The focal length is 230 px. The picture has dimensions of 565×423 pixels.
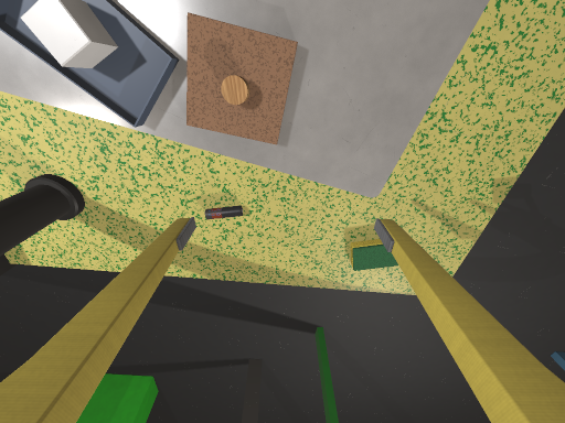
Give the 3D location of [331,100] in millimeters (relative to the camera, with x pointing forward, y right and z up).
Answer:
(359, 77, 174)

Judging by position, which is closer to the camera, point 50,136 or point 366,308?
point 50,136

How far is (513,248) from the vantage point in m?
1.332

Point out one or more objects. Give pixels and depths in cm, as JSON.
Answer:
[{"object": "box", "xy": [246, 61], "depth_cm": 31.5}, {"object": "tray", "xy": [117, 69], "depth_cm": 33.6}, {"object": "sponge", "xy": [371, 256], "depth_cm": 48.4}, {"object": "battery", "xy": [224, 212], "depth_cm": 43.8}, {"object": "cylinder", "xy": [235, 89], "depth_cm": 31.1}, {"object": "cube", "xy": [70, 32], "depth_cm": 27.1}]

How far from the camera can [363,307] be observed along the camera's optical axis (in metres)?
1.597

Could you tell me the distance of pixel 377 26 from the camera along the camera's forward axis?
0.314m

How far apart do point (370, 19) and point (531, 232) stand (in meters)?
1.643

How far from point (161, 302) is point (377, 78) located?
177.1 cm

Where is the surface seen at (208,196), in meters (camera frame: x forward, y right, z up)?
(0.443, -0.144, 0.029)

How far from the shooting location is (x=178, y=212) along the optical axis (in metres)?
0.460

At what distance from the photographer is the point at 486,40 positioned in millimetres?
321

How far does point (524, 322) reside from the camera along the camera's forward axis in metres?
1.674

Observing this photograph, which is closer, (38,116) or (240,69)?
(240,69)

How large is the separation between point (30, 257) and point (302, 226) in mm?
622

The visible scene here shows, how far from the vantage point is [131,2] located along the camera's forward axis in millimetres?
301

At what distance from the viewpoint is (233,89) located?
0.311 meters

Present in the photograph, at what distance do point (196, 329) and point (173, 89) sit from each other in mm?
1813

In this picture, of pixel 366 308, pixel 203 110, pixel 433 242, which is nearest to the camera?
pixel 203 110
